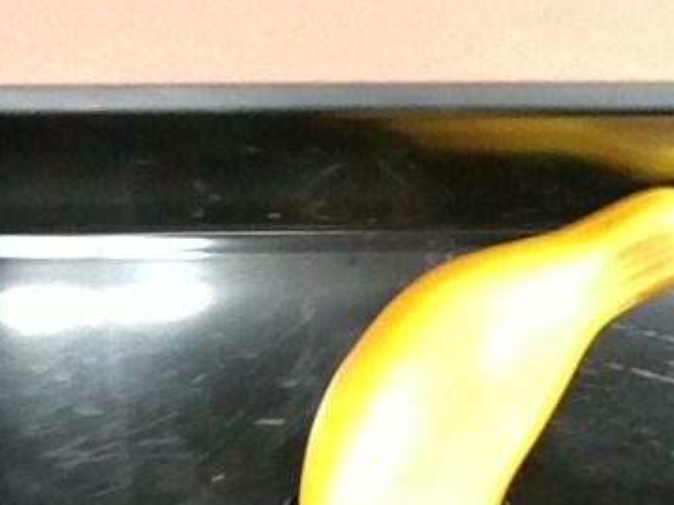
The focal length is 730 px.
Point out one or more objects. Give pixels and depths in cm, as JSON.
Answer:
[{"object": "banana", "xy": [440, 451], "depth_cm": 11.6}]

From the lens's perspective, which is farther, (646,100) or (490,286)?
(490,286)

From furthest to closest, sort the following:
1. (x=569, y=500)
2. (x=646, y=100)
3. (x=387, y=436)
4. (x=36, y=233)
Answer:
(x=36, y=233)
(x=569, y=500)
(x=387, y=436)
(x=646, y=100)

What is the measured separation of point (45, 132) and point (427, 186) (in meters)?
0.064

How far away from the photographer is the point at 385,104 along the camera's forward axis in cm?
9.2

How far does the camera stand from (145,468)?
195 millimetres

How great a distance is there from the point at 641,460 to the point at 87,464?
0.144 m

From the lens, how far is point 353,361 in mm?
125

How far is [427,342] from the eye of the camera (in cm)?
11.8

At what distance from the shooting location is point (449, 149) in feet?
0.352

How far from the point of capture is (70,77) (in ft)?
0.678

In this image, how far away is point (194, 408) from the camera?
0.636 feet

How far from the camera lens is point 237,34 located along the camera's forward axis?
0.201 m

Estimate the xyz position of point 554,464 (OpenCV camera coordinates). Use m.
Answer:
(0.056, 0.055, 0.179)

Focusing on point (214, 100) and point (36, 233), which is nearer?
point (214, 100)

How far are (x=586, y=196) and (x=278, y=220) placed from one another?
73 millimetres

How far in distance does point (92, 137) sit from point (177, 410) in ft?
0.337

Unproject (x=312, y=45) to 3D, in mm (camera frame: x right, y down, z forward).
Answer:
(-6, -54, 198)
